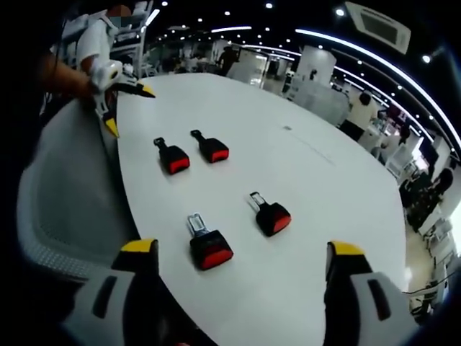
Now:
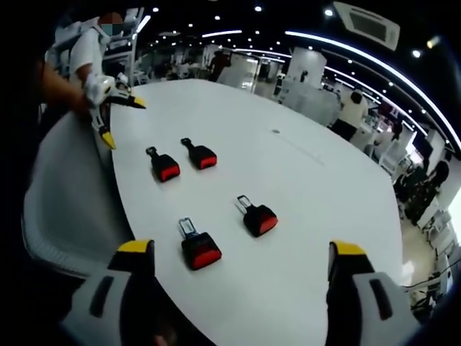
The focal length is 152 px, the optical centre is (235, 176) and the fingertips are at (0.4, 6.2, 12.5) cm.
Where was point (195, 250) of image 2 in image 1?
[205, 249]
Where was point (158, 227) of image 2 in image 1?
[165, 223]
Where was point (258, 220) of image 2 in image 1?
[272, 218]
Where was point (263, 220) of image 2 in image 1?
[277, 218]
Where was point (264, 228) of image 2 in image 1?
[278, 227]
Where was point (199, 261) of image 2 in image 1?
[208, 261]
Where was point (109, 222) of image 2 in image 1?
[113, 220]
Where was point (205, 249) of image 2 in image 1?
[216, 248]
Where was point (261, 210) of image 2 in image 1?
[274, 208]
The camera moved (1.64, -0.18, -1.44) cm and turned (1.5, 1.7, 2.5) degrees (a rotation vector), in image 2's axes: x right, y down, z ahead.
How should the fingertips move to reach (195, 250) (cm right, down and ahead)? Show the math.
Same point in image 1: (205, 249)
Lens distortion: too large to triangulate
Depth by eye ≈ 18.7 cm
Right of the camera ≈ -5.5 cm
Down from the camera ≈ 10.2 cm
From the fingertips = (right, down, depth) - fingertips = (-5.5, 10.2, 18.7) - (0.4, 6.2, 12.5) = (-5.9, 4.0, 6.2) cm
Would closing now pinch that exact spot? no
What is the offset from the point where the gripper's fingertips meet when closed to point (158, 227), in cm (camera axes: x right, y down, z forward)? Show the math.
Same point in image 1: (165, 223)
Lens distortion: too large to triangulate
Depth by eye ≈ 22.6 cm
Right of the camera ≈ -13.1 cm
Down from the camera ≈ 8.7 cm
From the fingertips = (right, down, depth) - fingertips = (-13.1, 8.7, 22.6) - (0.4, 6.2, 12.5) = (-13.5, 2.5, 10.1) cm
Would closing now pinch that exact spot? no
